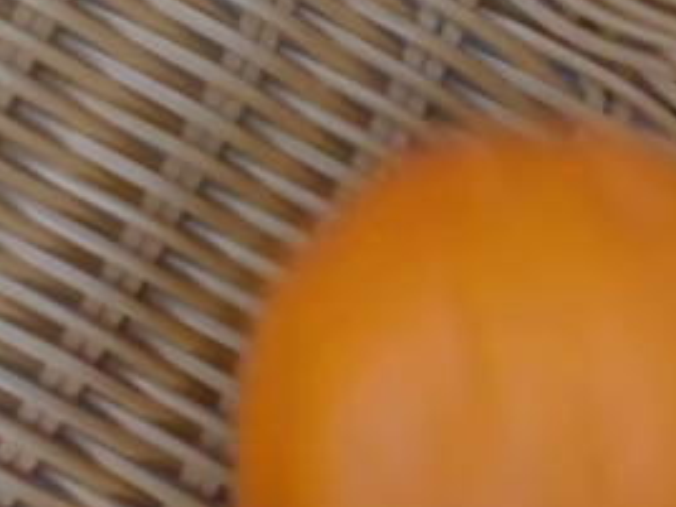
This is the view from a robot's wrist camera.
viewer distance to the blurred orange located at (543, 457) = 0.137 m.
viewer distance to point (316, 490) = 0.144 m.
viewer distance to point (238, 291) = 0.193 m.
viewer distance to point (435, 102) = 0.197 m.
